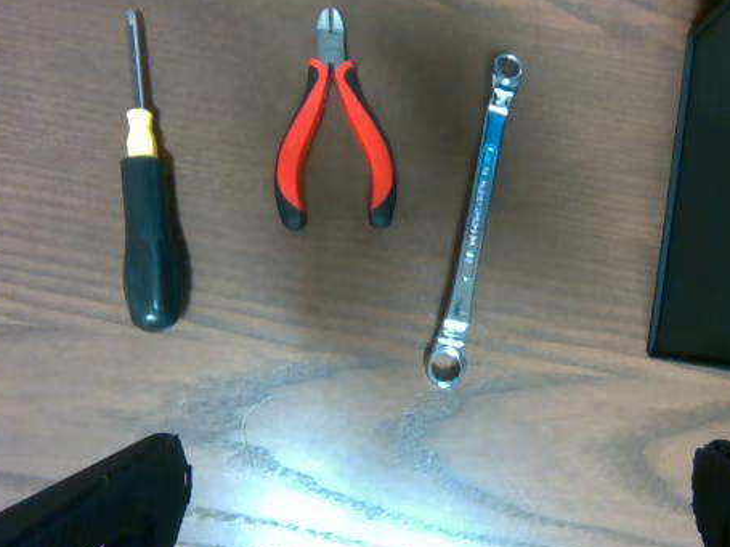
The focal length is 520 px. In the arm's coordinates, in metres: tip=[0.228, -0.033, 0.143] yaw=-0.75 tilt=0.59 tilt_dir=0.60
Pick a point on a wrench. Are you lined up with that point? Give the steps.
Wrench: at (448, 361)
Spot straight below the gripper: (393, 389)
Gap right in the image: about 0.025 m
Gap up in the image: about 0.014 m
Image right, in the arm's axes = (cos(yaw), sin(yaw)) = (cos(-0.75), sin(-0.75)) = (0.732, -0.682)
Image up, in the arm's axes = (-sin(yaw), cos(yaw)) = (0.682, 0.732)
Move = gap right * image right + gap up * image up = 0.025 * (0.732, -0.682) + 0.014 * (0.682, 0.732) = (0.028, -0.007) m
Target = tip + move = (0.228, -0.033) + (0.028, -0.007) = (0.256, -0.040) m
Distance to move = sqrt(0.028^2 + (-0.007)^2) = 0.029 m
Lined up (within 0.02 m)? 0.029 >= 0.02, so no
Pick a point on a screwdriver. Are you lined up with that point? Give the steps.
Screwdriver: at (153, 263)
Spot straight below the gripper: (393, 389)
Gap right in the image: about -0.104 m
Gap up in the image: about 0.054 m
Image right, in the arm's axes = (cos(yaw), sin(yaw)) = (cos(-0.75), sin(-0.75)) = (0.732, -0.682)
Image up, in the arm's axes = (-sin(yaw), cos(yaw)) = (0.682, 0.732)
Move = gap right * image right + gap up * image up = -0.104 * (0.732, -0.682) + 0.054 * (0.682, 0.732) = (-0.039, 0.110) m
Target = tip + move = (0.228, -0.033) + (-0.039, 0.110) = (0.189, 0.077) m
Distance to move = sqrt((-0.039)^2 + 0.110^2) = 0.117 m
Lined up (within 0.02 m)? 0.117 >= 0.02, so no
